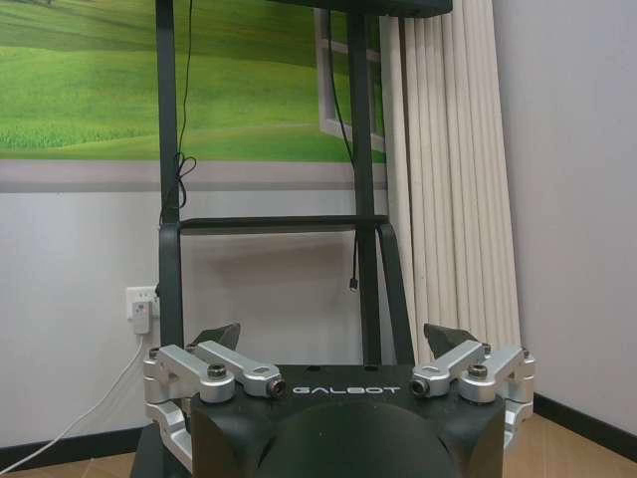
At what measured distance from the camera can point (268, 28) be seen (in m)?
1.13

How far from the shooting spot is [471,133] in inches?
44.78

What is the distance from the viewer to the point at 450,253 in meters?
1.11

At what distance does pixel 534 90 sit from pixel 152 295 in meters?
1.20

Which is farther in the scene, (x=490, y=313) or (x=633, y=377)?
(x=490, y=313)

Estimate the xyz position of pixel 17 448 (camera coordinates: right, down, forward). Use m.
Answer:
(-0.721, 0.502, 0.938)

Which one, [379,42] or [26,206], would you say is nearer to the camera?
[26,206]

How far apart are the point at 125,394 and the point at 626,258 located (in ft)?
4.18

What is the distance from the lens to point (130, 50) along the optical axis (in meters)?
1.03

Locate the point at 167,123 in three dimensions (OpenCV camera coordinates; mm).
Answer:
(-347, -282, 917)

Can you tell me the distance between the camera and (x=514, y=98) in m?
1.16

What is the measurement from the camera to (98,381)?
0.99m

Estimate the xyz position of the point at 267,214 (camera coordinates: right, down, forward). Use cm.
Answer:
(-13.4, -8.0, 112.0)

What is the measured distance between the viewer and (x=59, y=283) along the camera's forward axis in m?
0.97

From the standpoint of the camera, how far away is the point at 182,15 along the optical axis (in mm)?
1060

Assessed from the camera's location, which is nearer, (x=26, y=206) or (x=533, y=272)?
(x=26, y=206)

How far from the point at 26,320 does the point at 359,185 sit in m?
0.92

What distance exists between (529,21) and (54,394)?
162.9 cm

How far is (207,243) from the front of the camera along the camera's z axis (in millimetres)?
1076

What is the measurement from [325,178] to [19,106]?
0.81 metres

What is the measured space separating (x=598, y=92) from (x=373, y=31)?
0.65 meters
